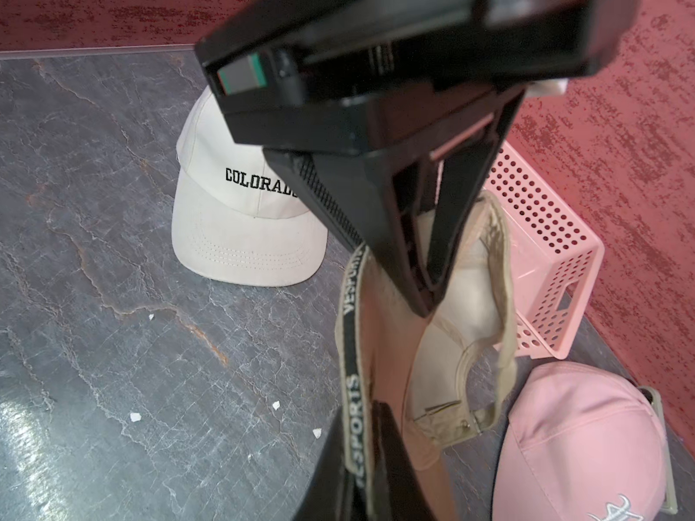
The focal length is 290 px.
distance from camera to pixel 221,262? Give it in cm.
Depth: 31.7 cm.
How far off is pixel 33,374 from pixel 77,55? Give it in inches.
Somewhere around 14.1 in.
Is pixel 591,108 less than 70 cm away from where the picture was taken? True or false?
True.
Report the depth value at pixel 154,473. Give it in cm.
The depth is 24.8 cm.
